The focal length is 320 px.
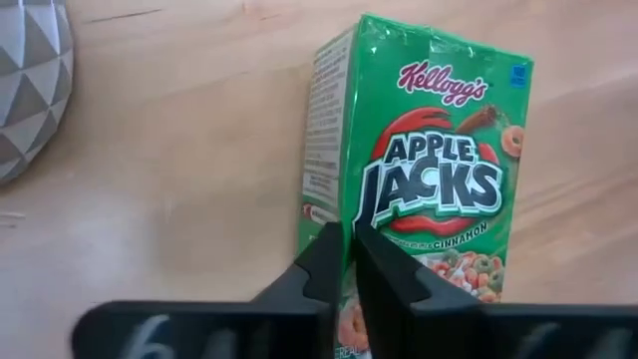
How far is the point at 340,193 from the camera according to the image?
0.343 feet

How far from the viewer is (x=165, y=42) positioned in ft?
0.412

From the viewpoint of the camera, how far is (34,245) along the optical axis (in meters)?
0.122

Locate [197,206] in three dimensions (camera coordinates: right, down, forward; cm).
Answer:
(-5.1, 1.0, 13.3)

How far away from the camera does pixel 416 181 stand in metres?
0.108

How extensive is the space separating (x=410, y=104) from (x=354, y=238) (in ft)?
0.155

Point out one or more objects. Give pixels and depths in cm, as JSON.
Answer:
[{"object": "green cereal box", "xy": [438, 189], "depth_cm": 11.0}]

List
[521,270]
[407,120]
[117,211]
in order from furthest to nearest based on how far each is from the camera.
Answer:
[521,270] → [117,211] → [407,120]

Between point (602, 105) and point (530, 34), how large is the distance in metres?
0.059

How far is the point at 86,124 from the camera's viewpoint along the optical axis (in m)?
0.122

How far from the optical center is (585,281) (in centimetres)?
18.2

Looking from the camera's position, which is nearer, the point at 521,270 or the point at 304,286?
the point at 304,286

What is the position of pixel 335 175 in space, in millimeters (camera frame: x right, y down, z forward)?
(5, -2, 108)

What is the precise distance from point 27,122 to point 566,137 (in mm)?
237

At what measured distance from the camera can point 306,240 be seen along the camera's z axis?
12.8cm

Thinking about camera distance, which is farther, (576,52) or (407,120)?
(576,52)

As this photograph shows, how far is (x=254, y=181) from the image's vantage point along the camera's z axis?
0.138 m

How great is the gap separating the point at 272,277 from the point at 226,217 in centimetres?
3.3
